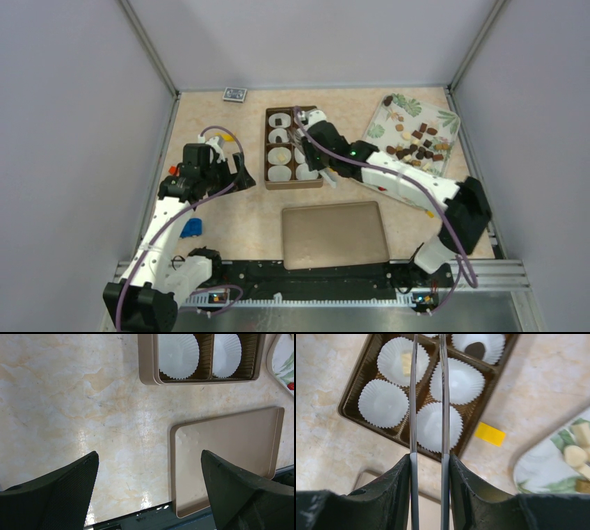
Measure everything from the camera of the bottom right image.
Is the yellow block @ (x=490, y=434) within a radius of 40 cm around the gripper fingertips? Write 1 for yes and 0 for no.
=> 1
